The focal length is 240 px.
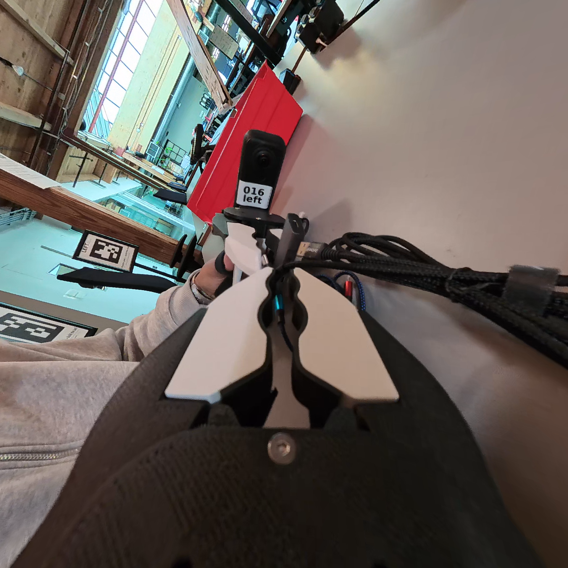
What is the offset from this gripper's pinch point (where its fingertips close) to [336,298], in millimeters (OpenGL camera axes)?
(23, -13, 42)

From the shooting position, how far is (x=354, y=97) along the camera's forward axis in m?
0.328

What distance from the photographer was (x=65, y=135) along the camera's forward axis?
4540 millimetres

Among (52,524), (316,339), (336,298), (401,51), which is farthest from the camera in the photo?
(401,51)

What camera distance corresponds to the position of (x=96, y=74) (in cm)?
440.6

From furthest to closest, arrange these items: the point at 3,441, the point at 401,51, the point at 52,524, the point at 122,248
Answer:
1. the point at 122,248
2. the point at 401,51
3. the point at 3,441
4. the point at 52,524

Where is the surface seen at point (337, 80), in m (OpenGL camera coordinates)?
(0.091, 0.345, -0.403)

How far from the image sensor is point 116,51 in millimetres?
4719

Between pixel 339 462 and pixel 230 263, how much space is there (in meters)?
0.192

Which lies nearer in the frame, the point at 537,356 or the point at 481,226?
the point at 537,356

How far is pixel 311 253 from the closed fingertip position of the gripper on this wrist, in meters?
0.031

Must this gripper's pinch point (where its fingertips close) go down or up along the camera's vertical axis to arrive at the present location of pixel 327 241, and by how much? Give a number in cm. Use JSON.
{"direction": "up", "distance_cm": 3.8}

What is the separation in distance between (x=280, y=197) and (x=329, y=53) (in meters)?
0.355

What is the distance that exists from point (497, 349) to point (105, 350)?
1.527ft

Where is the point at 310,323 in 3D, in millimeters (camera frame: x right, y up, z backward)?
(10, -15, -90)

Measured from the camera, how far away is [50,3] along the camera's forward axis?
141.84 inches

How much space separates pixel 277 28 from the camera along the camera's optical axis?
2480 mm

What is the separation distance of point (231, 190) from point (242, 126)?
0.354ft

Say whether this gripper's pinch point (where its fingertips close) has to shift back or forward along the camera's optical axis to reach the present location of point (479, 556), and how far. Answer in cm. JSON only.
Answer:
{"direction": "back", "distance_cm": 10.8}

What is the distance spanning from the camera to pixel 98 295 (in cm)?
398.9

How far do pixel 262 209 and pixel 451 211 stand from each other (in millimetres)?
203

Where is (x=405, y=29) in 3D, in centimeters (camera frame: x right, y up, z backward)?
(14.7, 30.8, -28.8)

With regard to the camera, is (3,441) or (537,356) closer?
(537,356)

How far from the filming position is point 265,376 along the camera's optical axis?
0.071 meters

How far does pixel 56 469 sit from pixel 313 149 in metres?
0.477

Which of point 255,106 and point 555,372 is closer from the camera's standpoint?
point 555,372

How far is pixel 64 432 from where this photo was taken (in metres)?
0.239
